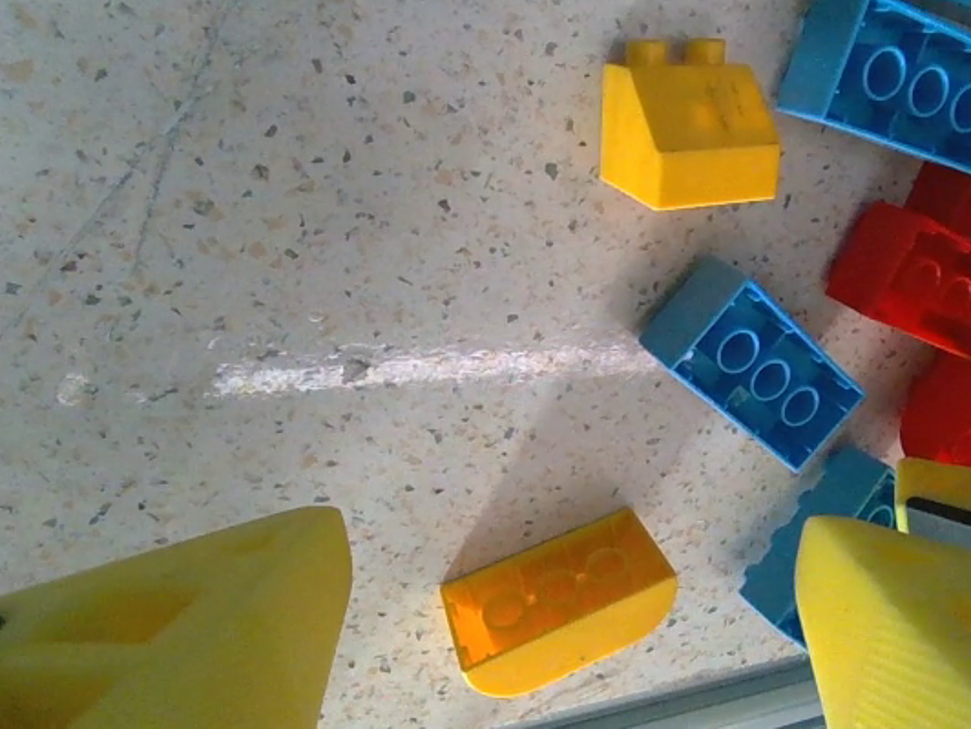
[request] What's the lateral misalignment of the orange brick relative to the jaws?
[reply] Left 0.3 centimetres.
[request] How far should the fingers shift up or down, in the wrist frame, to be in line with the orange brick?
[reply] Down 9.6 centimetres.
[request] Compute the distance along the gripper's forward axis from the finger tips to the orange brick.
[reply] 7.0 centimetres.
